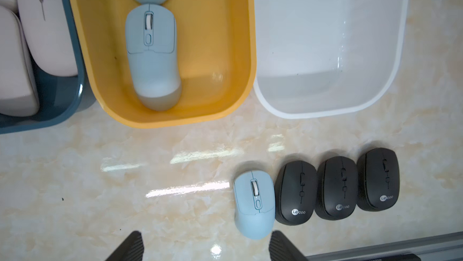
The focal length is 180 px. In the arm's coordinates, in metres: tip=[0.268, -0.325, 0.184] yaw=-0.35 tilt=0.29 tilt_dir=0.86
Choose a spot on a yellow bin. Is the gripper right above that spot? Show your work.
Yellow bin: at (250, 67)
Spot straight below the gripper: (195, 153)
Offset right in the picture ≈ 0.052 m
Offset up in the picture ≈ 0.099 m
Picture right, in the arm's axes = (cos(yaw), sin(yaw)) = (cos(-0.35), sin(-0.35)) = (0.939, -0.343)
Picture up, in the arm's axes = (-sin(yaw), cos(yaw)) = (0.343, 0.939)
Move = offset right · picture right + offset up · picture up = 0.052 · (0.939, -0.343) + 0.099 · (0.343, 0.939) = (0.083, 0.075) m
Target = tip + move = (0.268, -0.325) + (0.083, 0.075) = (0.351, -0.250) m
Distance to move = √(0.083² + 0.075²) = 0.112 m
Lined up (within 0.02 m)? 0.112 ≥ 0.02, so no
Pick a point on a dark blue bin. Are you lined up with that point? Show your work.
Dark blue bin: at (76, 100)
Spot straight below the gripper: (195, 153)
Offset right in the picture ≈ -0.116 m
Offset up in the picture ≈ 0.069 m
Picture right, in the arm's axes = (cos(yaw), sin(yaw)) = (cos(-0.35), sin(-0.35)) = (0.939, -0.343)
Picture up, in the arm's axes = (-sin(yaw), cos(yaw)) = (0.343, 0.939)
Move = offset right · picture right + offset up · picture up = -0.116 · (0.939, -0.343) + 0.069 · (0.343, 0.939) = (-0.085, 0.105) m
Target = tip + move = (0.268, -0.325) + (-0.085, 0.105) = (0.183, -0.220) m
Distance to move = √((-0.085)² + 0.105²) = 0.135 m
Lined up (within 0.02 m)? 0.135 ≥ 0.02, so no
